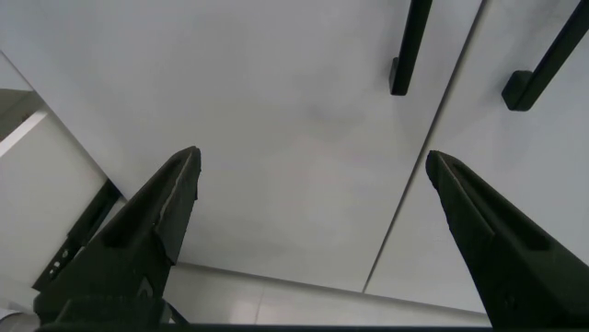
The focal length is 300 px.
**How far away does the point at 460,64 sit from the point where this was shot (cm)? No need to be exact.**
~19 centimetres

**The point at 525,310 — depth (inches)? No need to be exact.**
~3 inches

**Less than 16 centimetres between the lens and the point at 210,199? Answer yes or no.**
no

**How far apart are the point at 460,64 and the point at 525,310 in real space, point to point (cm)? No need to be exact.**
~16 centimetres

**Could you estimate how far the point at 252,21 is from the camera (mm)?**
~195 millimetres

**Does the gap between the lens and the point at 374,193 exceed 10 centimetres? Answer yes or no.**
yes

